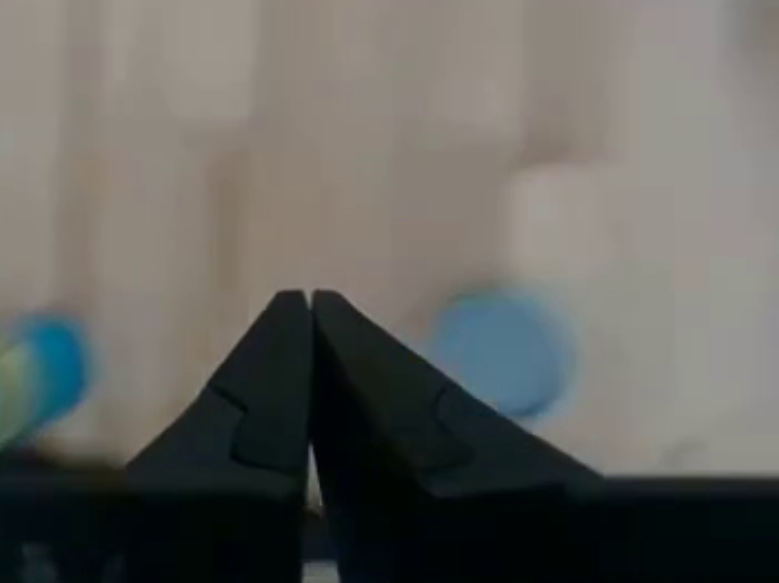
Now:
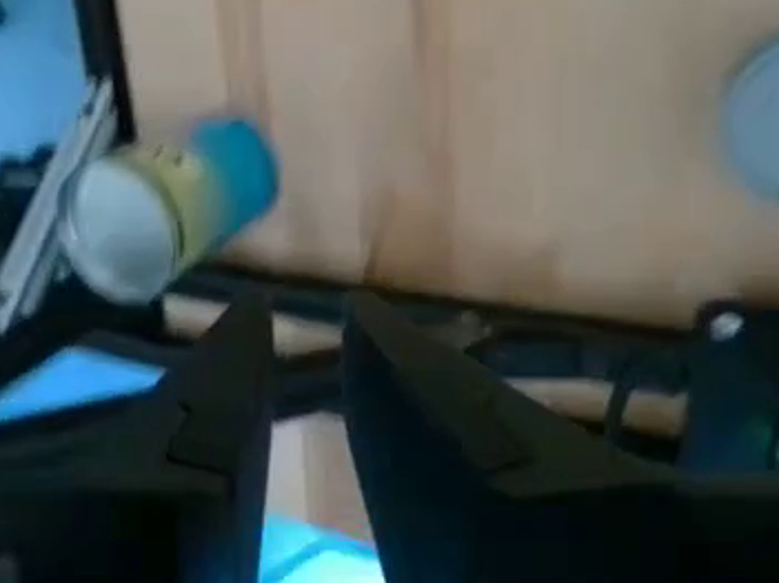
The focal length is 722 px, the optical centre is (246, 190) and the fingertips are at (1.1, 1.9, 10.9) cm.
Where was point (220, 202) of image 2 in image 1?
[35, 394]
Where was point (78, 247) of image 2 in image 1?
out of view
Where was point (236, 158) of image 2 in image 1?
[54, 355]
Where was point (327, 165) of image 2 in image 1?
[134, 369]
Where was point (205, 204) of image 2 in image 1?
[23, 392]
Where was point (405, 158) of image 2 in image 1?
[199, 367]
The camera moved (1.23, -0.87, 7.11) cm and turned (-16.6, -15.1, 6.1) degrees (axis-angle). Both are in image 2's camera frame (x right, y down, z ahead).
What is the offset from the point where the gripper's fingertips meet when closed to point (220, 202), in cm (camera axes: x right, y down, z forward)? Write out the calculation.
Match in image 1: (35, 394)
Lens distortion: small, but the parallax is too slight for a reliable depth
Depth ≈ 34.1 cm
Right of the camera = (x − centre x) × depth / focal length = (220 − 246) × 34.1 / 722 = -1.2 cm
Down from the camera = (y − centre y) × depth / focal length = (202 − 190) × 34.1 / 722 = 0.6 cm
From the fingertips = (right, down, depth) − fingertips = (-1.2, 0.6, 34.1) − (1.1, 1.9, 10.9) = (-2.3, -1.3, 23.2) cm
Is that point where the fingertips would close? no
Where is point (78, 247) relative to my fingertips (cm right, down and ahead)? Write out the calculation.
Match in image 1: out of view, so can't triangulate
Depth ≈ 33.5 cm
Right of the camera = (x − centre x) × depth / focal length = (78 − 246) × 33.5 / 722 = -7.8 cm
Down from the camera = (y − centre y) × depth / focal length = (247 − 190) × 33.5 / 722 = 2.6 cm
From the fingertips = (right, down, depth) − fingertips = (-7.8, 2.6, 33.5) − (1.1, 1.9, 10.9) = (-8.9, 0.7, 22.6) cm
Is that point where the fingertips would close? no
